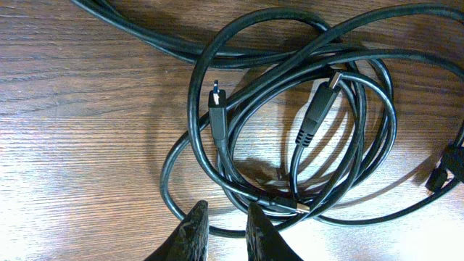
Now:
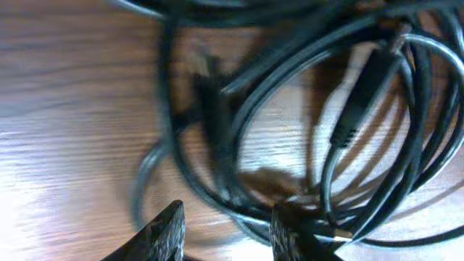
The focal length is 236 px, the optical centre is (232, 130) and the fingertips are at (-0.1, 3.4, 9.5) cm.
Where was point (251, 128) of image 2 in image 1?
[242, 130]
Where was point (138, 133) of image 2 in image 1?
[168, 129]
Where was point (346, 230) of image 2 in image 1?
[306, 205]
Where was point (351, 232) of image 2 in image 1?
[310, 207]
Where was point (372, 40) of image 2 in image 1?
[323, 77]
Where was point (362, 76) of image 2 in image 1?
[313, 100]
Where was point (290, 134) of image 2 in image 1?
[269, 135]
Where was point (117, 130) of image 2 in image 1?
[154, 127]
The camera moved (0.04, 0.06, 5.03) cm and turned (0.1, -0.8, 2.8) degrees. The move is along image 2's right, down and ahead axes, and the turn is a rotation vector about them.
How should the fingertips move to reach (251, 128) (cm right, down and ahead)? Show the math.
Same point in image 1: (242, 130)
Lens distortion: small
Corrected for the turn = (242, 130) rotated by (-0.1, 0.8, -2.8) degrees = (245, 130)
Shift in x = 245 - 251 = -6 px, too small to triangulate
Depth by eye ≈ 10.7 cm
Right of the camera = (x - centre x) · depth / focal length = (251 - 232) · 10.7 / 236 = 0.9 cm
Down from the camera = (y - centre y) · depth / focal length = (128 - 130) · 10.7 / 236 = -0.1 cm
From the fingertips = (right, down, depth) - fingertips = (0.9, -0.1, 10.7) - (-0.1, 3.4, 9.5) = (1.0, -3.5, 1.2) cm
Between the fingers? no
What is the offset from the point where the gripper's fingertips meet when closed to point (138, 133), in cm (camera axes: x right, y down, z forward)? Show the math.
Same point in image 1: (168, 129)
Lens distortion: small
Corrected for the turn = (168, 129) rotated by (-0.1, 0.8, -2.8) degrees = (172, 132)
Shift in x = 172 - 138 = 34 px
Pixels from centre = 172 - 232 = -60 px
Depth = (focal length · move right - pixels from centre · move ahead) / shift = (236 · 0.04 - (-60) · 5.03) / 34 = (9.44 - (-301.8)) / 34 = 311.24 / 34 = 9.2 cm
Right of the camera = (x - centre x) · depth / focal length = (138 - 232) · 9.2 / 236 = -3.7 cm
Down from the camera = (y - centre y) · depth / focal length = (133 - 130) · 9.2 / 236 = 0.1 cm
From the fingertips = (right, down, depth) - fingertips = (-3.7, 0.1, 9.2) - (-0.1, 3.4, 9.5) = (-3.6, -3.3, -0.3) cm
Between the fingers? no
